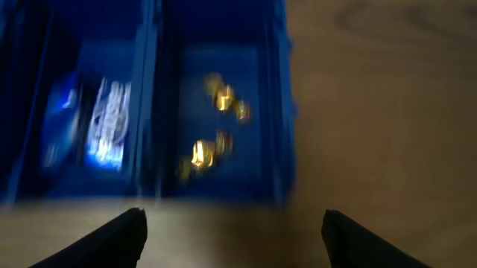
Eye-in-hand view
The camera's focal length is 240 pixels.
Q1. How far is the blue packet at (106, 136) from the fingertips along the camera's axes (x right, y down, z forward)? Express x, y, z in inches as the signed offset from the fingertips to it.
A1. -4.1, -1.2, 3.8

